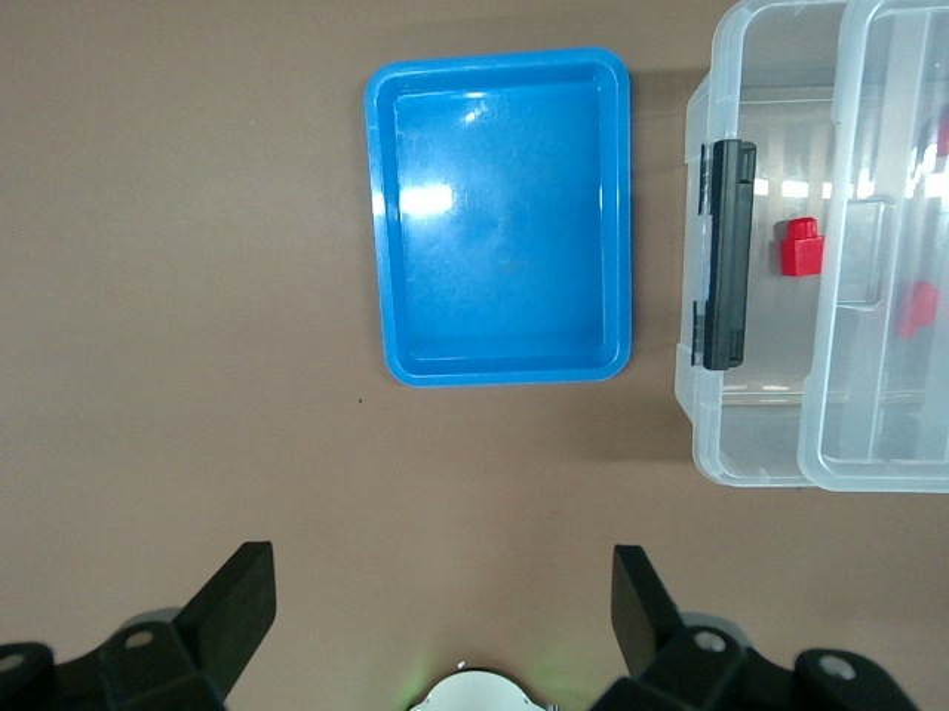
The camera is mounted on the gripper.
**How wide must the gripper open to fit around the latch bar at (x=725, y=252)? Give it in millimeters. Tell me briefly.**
To fit around the latch bar at (x=725, y=252), the fingers should spread 31 mm.

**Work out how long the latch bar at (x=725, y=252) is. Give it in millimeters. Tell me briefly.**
In real life, the latch bar at (x=725, y=252) is about 177 mm long.

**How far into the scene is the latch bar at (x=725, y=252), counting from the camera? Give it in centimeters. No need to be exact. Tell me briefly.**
In camera coordinates, the latch bar at (x=725, y=252) has a depth of 45 cm.

